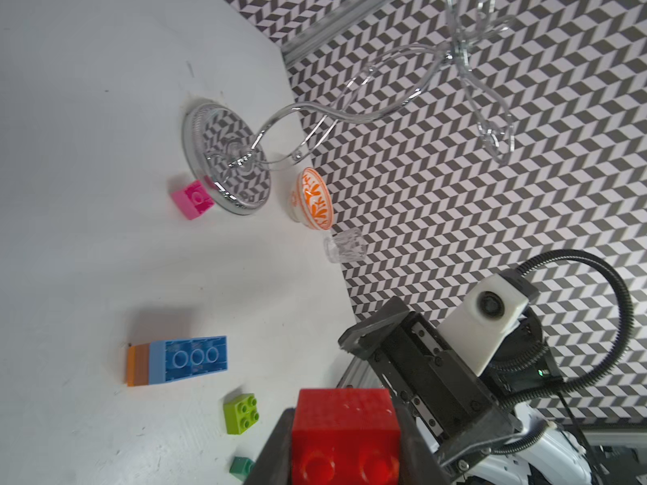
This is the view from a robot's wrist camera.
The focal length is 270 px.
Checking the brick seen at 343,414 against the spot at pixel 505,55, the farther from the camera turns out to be the spot at pixel 505,55.
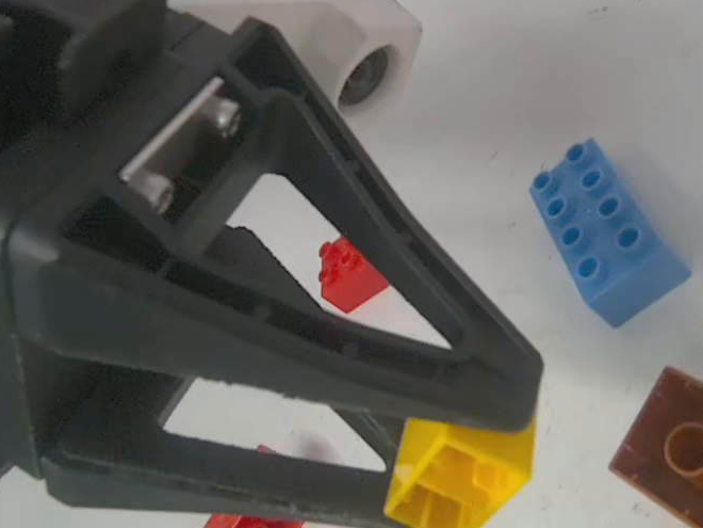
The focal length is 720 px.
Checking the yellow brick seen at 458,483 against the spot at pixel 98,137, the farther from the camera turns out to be the yellow brick seen at 458,483.
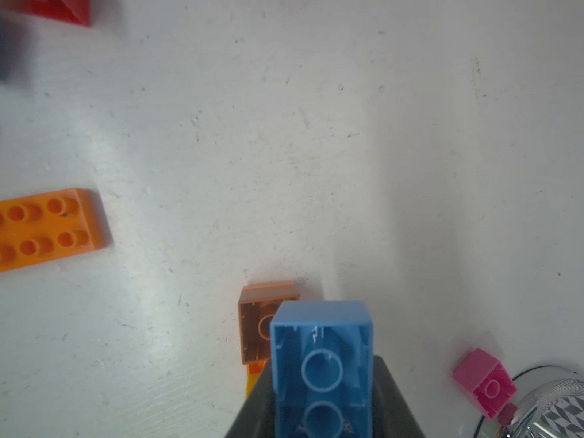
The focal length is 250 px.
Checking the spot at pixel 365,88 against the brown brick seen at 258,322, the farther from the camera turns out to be the spot at pixel 365,88.
